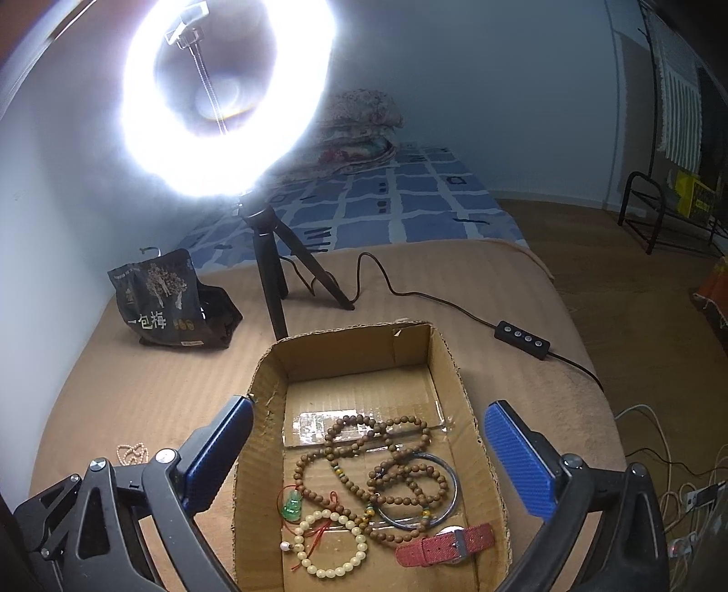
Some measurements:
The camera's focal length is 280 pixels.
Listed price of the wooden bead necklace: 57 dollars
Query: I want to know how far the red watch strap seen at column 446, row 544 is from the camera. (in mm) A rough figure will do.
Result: 119 mm
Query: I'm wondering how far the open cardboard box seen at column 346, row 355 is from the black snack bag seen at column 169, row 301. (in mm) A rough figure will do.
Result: 281 mm
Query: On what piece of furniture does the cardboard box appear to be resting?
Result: A bed
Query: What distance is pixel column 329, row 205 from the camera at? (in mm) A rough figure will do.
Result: 731 mm
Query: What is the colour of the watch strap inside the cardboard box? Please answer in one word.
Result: Red
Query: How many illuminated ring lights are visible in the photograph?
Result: One ring light
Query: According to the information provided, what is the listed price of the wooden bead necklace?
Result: 57 dollars
